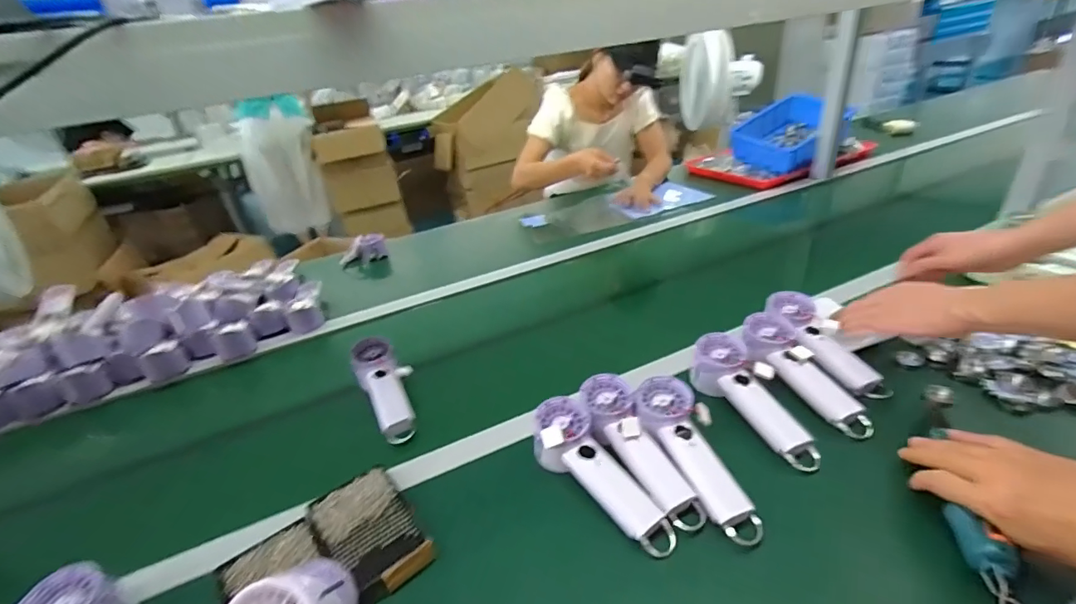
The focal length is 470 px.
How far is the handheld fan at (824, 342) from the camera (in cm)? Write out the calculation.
Edges: (777, 291), (885, 398)
Real span ~ 21.1 cm
Apparent span = sqrt((885 - 777)**2 + (398 - 291)**2) = 152 px
Distance = focal length * real span / apparent span = 470 * 21.1 / 152 = 65.2 cm
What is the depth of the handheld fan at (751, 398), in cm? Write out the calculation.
Edges: (695, 342), (819, 467)
Real span ~ 21.8 cm
Apparent span = sqrt((819 - 695)**2 + (467 - 342)**2) = 176 px
Distance = focal length * real span / apparent span = 470 * 21.8 / 176 = 58.2 cm
